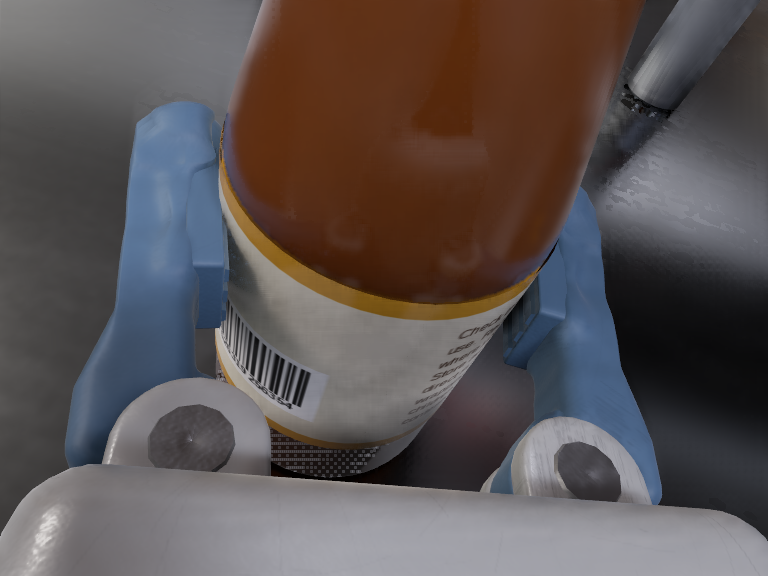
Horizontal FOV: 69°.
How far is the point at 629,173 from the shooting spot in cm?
26.2

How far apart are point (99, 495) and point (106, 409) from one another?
0.024 metres

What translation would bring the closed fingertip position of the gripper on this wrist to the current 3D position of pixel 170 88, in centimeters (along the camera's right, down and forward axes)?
(-8.0, -5.5, 9.6)

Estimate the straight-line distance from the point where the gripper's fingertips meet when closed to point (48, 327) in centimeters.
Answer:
9.6

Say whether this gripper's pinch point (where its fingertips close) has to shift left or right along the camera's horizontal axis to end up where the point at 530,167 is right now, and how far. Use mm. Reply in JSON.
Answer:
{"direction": "right", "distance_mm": 20}

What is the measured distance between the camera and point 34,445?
0.131m

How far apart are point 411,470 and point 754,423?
12.4 centimetres

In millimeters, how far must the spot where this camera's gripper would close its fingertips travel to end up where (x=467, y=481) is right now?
84

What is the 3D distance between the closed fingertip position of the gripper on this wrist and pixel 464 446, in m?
0.080

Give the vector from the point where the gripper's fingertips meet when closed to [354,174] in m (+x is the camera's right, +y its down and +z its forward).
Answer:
(-0.002, 0.008, -0.052)

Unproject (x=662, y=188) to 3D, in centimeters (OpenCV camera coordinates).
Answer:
(12.9, -4.6, 26.1)

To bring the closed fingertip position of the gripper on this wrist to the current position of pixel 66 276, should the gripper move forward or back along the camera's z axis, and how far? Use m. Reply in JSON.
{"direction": "forward", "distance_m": 0.037}

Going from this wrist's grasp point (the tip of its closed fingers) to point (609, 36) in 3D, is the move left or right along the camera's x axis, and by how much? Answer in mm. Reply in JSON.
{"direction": "right", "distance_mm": 27}

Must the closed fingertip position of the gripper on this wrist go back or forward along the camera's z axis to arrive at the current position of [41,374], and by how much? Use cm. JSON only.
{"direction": "forward", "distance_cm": 2.0}

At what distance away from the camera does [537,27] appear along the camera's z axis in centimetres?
5.7

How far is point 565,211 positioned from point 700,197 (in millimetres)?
220

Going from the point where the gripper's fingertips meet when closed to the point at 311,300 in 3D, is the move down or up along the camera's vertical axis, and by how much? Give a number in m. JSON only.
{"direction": "down", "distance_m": 0.024}

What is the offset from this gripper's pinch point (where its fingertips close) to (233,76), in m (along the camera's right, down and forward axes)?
(-0.060, -0.065, 0.110)

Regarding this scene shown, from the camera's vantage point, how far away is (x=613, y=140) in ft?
0.905

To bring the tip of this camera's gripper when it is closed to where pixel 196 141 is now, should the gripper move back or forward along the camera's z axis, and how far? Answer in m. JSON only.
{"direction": "back", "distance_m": 0.023}
